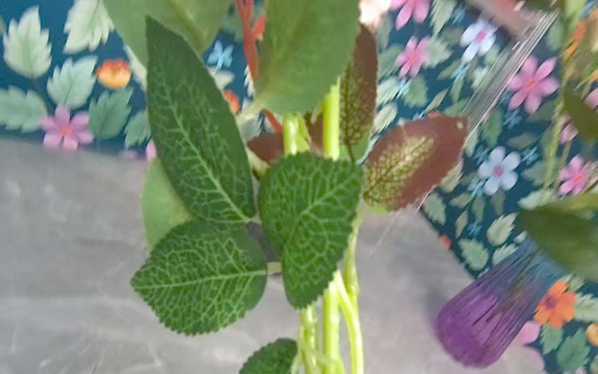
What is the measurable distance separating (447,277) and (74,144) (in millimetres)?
647

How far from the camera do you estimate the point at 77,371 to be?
34.6 centimetres

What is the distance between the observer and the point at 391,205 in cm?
9.1

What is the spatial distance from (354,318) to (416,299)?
59.6cm

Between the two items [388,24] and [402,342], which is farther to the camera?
[388,24]

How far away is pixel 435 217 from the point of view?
947 mm

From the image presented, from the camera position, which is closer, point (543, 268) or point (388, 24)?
point (543, 268)

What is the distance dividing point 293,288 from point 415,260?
705 millimetres

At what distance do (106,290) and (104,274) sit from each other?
0.020 meters

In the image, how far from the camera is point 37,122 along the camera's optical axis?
0.565 metres

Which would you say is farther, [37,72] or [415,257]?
[415,257]

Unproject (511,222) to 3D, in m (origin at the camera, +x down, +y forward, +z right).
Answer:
(0.070, 0.793, 0.437)

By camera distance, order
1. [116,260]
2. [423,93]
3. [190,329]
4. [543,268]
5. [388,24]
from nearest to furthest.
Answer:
[190,329] < [116,260] < [543,268] < [388,24] < [423,93]

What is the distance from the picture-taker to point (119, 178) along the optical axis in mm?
563

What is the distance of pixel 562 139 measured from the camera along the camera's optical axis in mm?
730

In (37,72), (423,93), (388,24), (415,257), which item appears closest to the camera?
(37,72)

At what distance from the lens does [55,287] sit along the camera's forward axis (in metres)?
0.401

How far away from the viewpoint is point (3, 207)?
1.476 feet

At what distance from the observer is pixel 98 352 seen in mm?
367

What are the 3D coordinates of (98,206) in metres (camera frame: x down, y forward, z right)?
(0.025, 0.508, -0.238)

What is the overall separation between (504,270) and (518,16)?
0.480 meters

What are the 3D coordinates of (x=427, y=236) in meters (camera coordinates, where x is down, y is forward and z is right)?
(0.102, 0.845, 0.276)

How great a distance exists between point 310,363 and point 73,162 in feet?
1.801
